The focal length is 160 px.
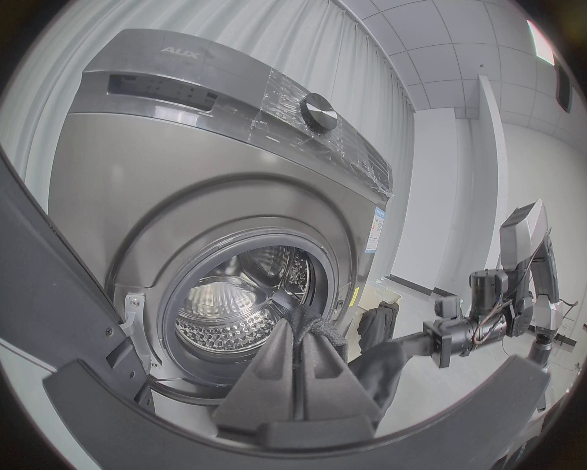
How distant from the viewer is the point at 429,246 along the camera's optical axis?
1789 mm

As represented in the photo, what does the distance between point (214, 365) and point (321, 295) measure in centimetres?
27.4

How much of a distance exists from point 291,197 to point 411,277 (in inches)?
99.22

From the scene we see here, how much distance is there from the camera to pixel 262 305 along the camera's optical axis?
58.8 centimetres

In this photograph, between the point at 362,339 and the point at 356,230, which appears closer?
the point at 356,230

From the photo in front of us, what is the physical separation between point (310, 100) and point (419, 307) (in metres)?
2.096

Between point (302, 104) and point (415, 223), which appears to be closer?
point (302, 104)

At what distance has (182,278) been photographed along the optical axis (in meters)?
0.153

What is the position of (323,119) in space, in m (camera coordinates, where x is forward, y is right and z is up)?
(0.183, 0.040, 0.156)

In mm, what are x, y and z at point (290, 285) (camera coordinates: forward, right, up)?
(613, -11, -202)

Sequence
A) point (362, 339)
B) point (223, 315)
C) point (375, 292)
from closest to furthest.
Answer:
point (223, 315), point (362, 339), point (375, 292)

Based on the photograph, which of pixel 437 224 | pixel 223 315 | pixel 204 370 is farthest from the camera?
pixel 437 224

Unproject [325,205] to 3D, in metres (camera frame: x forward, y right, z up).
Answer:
(0.255, 0.053, 0.048)

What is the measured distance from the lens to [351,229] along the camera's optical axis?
30.7cm

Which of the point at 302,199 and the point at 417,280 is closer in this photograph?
the point at 302,199

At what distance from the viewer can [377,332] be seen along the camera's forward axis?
0.530 meters

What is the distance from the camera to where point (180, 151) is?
0.400ft

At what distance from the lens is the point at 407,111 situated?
1.652 m

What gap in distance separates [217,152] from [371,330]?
71.9 centimetres

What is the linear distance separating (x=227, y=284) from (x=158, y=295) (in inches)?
14.76

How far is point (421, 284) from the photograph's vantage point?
1832 mm

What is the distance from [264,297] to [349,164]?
0.550 metres

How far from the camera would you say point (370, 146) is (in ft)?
0.964
